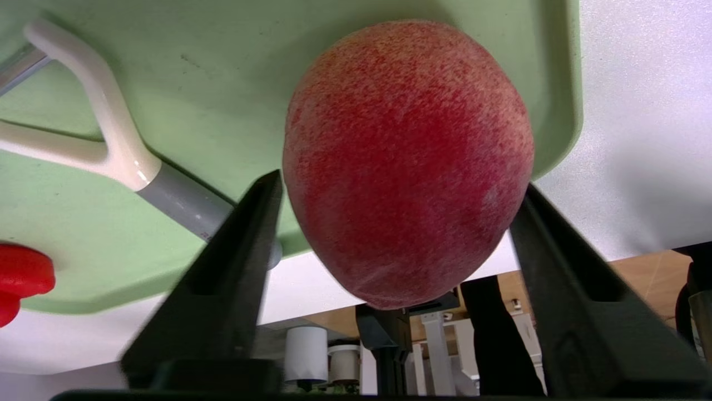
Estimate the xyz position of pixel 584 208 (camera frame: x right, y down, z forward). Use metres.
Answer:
(0.127, 0.003, 0.201)

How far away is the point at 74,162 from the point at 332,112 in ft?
0.387

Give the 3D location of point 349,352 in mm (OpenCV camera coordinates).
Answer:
(-88, 1337, 3227)

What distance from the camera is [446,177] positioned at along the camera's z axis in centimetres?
7.7

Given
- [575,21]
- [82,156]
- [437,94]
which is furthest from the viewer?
[82,156]

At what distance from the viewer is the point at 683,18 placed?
11.0cm

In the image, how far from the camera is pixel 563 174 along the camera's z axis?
0.573ft

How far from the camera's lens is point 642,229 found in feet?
0.741

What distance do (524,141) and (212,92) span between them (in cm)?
10.2

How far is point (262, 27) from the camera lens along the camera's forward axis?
108 mm

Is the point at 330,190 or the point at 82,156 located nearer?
the point at 330,190

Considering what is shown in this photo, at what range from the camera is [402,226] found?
0.079 m

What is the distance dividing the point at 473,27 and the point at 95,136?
145 millimetres

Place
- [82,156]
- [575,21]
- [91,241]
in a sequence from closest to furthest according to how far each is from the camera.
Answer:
[575,21]
[82,156]
[91,241]

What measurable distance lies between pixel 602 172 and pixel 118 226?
0.255 m

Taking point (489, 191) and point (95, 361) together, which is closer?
point (489, 191)

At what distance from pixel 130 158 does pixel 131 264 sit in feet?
0.447

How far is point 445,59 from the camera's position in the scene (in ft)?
0.255

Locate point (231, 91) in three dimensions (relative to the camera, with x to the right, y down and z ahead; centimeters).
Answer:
(-4.5, -3.9, 12.6)

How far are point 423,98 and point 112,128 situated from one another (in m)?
0.111

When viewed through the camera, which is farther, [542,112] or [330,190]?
[542,112]

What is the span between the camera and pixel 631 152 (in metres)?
0.163

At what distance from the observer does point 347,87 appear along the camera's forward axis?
0.080m
